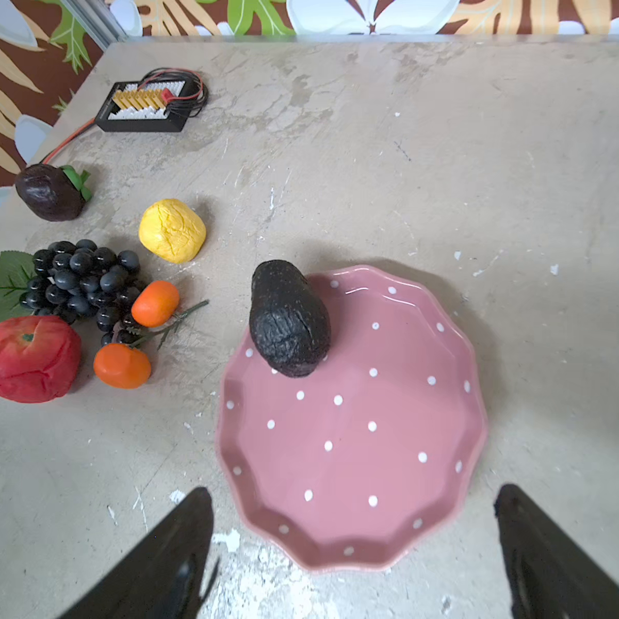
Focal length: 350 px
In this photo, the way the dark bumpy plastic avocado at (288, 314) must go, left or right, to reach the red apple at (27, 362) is left.
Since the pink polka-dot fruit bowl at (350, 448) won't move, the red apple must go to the right in the image to meet it.
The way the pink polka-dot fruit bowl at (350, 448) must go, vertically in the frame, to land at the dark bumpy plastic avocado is up.
